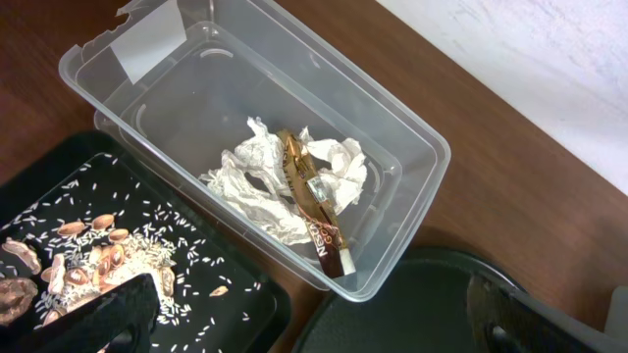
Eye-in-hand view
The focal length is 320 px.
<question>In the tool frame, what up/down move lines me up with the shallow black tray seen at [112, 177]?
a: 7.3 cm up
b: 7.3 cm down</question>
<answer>b</answer>
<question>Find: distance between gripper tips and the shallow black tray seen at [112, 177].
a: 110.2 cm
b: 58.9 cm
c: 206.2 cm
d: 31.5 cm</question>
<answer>d</answer>
